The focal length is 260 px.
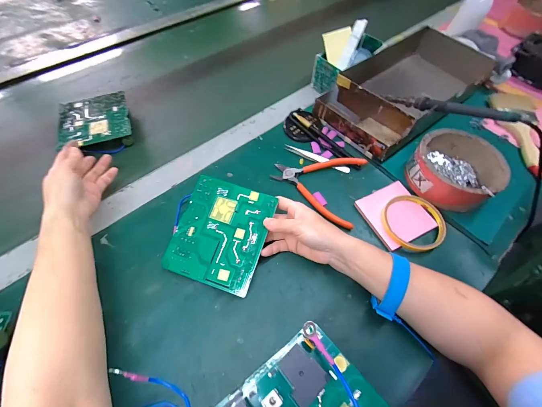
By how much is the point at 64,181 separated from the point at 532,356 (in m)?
0.52

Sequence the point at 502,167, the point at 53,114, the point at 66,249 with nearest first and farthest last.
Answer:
the point at 66,249, the point at 502,167, the point at 53,114

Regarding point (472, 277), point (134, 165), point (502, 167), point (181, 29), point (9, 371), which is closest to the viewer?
point (9, 371)

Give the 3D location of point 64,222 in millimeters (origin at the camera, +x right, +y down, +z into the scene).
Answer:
(-234, 21, 292)

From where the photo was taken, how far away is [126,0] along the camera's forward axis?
28.67 inches

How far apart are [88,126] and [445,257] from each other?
1.946 ft

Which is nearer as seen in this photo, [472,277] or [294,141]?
[472,277]

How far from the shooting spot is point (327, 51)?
1.594 ft

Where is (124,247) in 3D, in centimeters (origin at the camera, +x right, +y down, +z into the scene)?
(-19.8, 5.9, 34.7)

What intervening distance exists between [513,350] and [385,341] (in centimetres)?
11.3

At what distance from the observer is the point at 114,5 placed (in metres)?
0.71

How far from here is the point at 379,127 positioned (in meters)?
0.43

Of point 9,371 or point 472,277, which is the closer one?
point 9,371

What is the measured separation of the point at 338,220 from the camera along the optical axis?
0.37 m

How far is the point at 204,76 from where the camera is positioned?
0.57 m

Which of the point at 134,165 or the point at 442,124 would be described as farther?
the point at 442,124

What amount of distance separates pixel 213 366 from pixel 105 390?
0.330 ft

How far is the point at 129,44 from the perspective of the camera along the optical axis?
24.52 inches

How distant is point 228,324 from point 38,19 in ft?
2.95

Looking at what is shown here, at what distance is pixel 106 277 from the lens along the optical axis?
1.062 ft

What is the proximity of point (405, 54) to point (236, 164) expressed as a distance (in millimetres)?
459

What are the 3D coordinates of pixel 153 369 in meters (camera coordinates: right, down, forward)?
(-0.126, 0.179, 0.277)

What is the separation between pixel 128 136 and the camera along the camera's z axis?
0.44m
